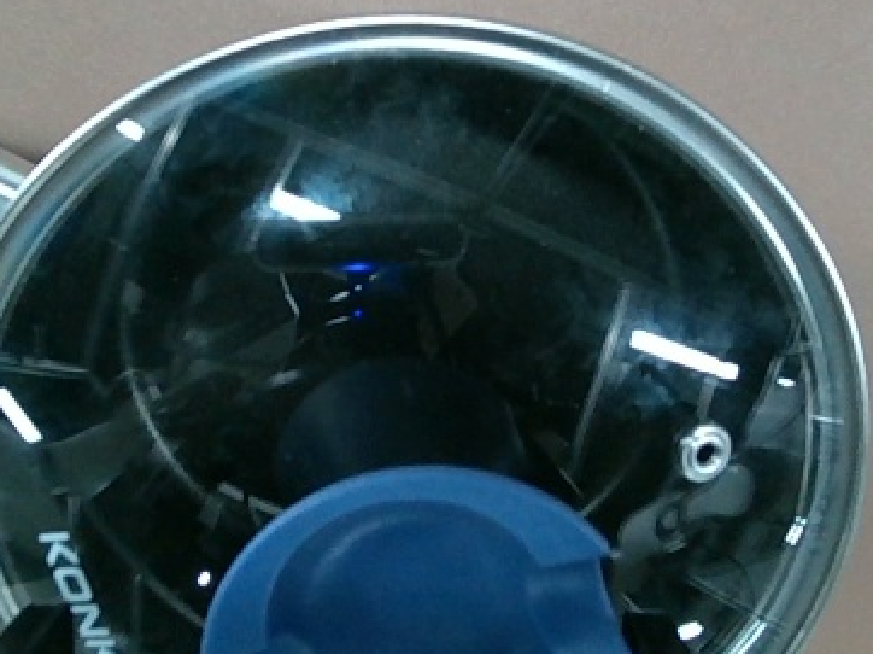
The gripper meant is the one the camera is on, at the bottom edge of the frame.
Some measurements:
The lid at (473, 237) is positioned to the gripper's right.
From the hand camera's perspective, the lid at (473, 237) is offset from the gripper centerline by 7 cm up.
